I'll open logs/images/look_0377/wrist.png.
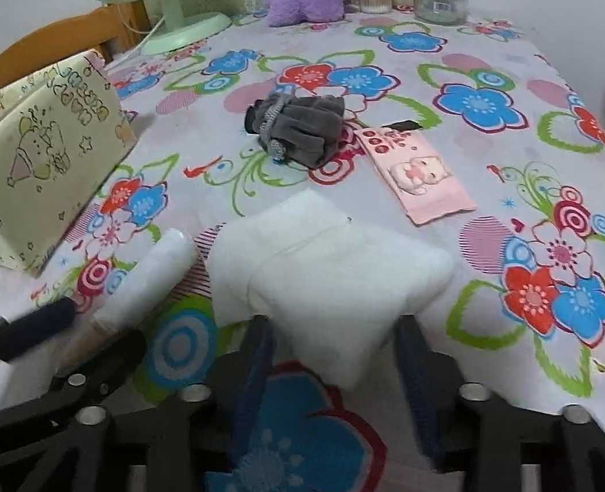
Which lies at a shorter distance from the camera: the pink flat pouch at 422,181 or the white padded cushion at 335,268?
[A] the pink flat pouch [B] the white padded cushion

[B] the white padded cushion

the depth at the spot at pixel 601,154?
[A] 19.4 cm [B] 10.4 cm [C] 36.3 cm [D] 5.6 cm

[A] 19.4 cm

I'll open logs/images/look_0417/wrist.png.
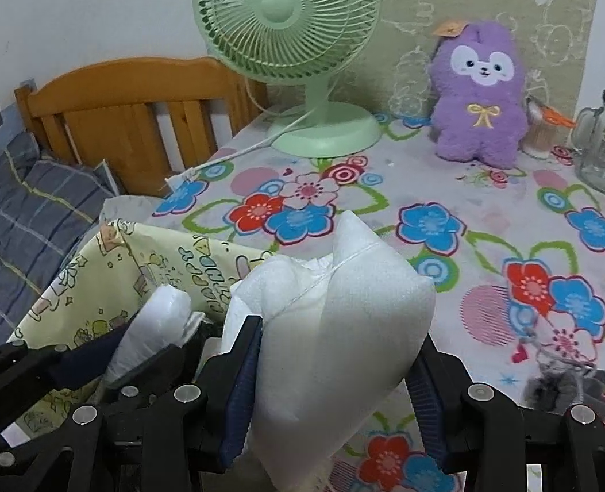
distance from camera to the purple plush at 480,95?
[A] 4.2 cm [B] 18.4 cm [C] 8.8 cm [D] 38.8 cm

[D] 38.8 cm

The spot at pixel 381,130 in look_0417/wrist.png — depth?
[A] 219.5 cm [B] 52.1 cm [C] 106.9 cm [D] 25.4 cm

[B] 52.1 cm

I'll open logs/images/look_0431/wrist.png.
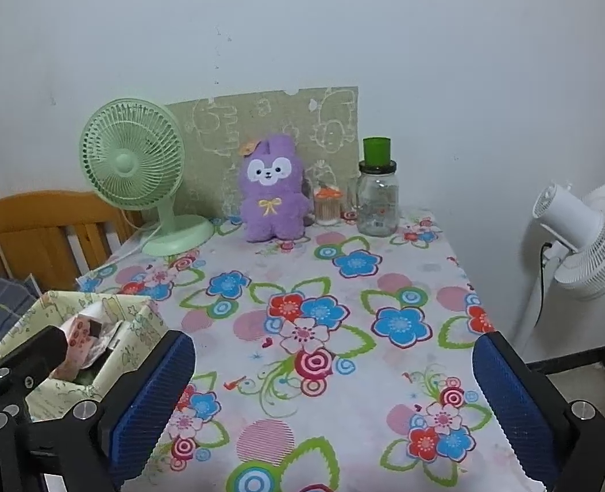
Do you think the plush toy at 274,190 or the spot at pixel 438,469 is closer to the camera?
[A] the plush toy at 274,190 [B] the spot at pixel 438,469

[B] the spot at pixel 438,469

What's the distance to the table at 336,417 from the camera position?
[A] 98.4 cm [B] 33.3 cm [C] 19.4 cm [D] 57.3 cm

[B] 33.3 cm

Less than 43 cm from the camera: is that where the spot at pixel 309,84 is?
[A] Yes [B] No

[B] No

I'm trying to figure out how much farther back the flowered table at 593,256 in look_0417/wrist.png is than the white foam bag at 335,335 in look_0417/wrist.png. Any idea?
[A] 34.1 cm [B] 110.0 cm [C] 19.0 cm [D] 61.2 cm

[C] 19.0 cm

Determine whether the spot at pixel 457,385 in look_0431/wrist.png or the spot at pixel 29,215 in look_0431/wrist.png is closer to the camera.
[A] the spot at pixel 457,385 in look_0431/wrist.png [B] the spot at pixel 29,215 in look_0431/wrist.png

[A] the spot at pixel 457,385 in look_0431/wrist.png

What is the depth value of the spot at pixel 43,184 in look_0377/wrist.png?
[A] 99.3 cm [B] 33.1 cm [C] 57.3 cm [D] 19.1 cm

[D] 19.1 cm

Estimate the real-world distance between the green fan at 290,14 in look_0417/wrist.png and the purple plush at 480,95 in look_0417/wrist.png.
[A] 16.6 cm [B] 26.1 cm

[B] 26.1 cm

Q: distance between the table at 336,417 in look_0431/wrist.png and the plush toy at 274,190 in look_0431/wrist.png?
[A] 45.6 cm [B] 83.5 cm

[A] 45.6 cm

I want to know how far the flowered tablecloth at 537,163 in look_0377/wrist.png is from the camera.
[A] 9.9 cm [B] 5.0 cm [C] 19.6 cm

[C] 19.6 cm

